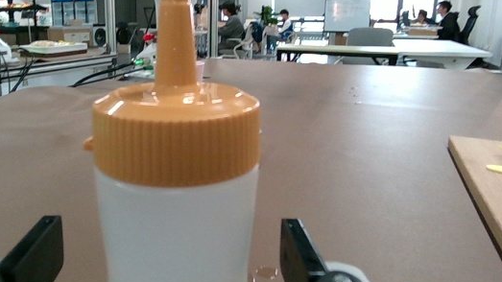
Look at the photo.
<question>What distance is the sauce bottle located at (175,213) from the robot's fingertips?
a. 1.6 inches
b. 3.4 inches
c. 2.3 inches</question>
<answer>c</answer>
